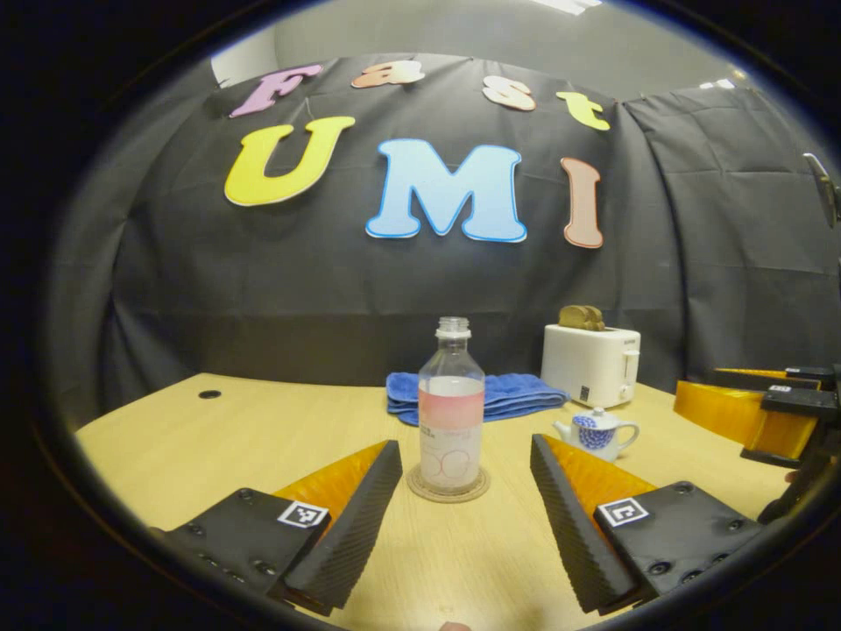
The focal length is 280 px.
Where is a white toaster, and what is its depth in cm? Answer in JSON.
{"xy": [589, 360], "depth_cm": 48.3}
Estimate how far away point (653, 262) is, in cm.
68.7
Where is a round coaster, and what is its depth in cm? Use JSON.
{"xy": [441, 496], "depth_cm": 23.3}
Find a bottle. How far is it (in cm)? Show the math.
Pixel: (453, 379)
Endpoints: (418, 404), (483, 404)
Size in pixels = 483 - 418 = 65 px
Physical size ≈ 5.6 cm
Distance from the camera = focal length · physical size / size in pixels = 280 · 5.6 / 65 = 24.1 cm
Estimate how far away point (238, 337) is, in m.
0.530
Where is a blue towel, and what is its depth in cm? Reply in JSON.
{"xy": [519, 395], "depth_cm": 47.4}
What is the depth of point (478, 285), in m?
0.614
